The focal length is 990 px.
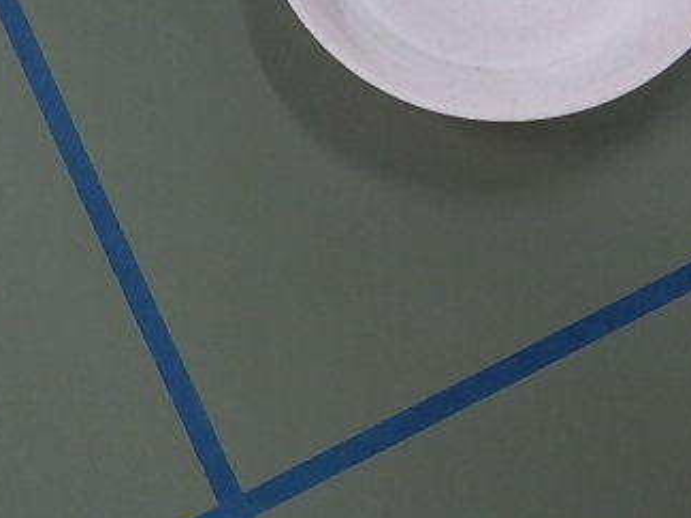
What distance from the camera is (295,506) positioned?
40.0cm

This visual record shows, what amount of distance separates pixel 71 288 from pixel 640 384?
0.763ft

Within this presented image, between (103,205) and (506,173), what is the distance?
0.549ft

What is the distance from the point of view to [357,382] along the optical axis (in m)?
0.40

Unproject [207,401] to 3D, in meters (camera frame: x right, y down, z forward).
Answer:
(-0.055, 0.057, 0.405)

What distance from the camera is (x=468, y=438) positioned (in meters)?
0.40

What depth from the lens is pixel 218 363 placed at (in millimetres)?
406

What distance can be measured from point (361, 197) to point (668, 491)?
0.546ft

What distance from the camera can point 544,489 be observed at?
0.39 meters

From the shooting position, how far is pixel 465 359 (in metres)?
0.40

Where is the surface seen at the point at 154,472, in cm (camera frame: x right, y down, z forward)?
(-7.5, 8.4, 40.5)

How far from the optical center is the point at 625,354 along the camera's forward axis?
394mm

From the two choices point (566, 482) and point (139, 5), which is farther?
point (139, 5)

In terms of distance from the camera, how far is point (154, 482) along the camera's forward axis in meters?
0.40

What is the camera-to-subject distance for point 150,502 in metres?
0.40

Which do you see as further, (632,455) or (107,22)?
(107,22)

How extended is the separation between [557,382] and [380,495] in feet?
0.27

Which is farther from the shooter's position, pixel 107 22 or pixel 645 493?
pixel 107 22

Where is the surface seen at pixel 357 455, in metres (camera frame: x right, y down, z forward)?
(0.005, 0.077, 0.399)

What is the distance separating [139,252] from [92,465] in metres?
0.09

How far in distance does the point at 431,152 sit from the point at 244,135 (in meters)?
0.08
